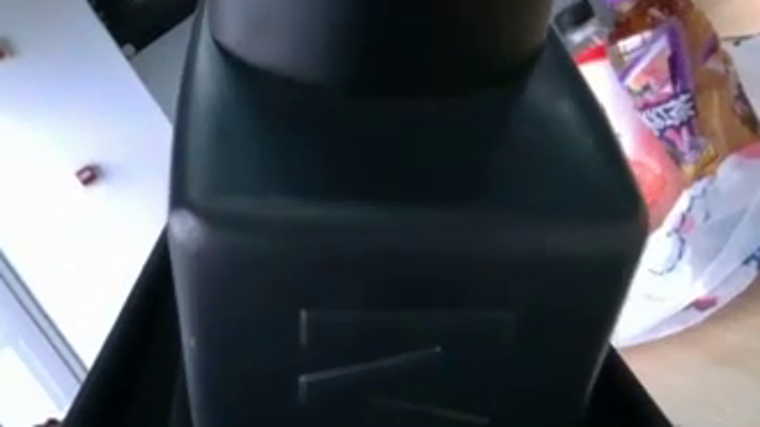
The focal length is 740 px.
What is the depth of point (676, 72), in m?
0.501
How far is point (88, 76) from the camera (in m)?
3.154
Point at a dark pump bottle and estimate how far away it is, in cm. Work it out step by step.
Pixel: (409, 212)
Edge pixels: (173, 188), (634, 188)
Size in the image = 634 − 173 = 461 px
Physical size ≈ 3.5 cm
Distance = focal length × physical size / size in the image = 740 × 3.5 / 461 = 5.6 cm
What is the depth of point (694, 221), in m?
0.462
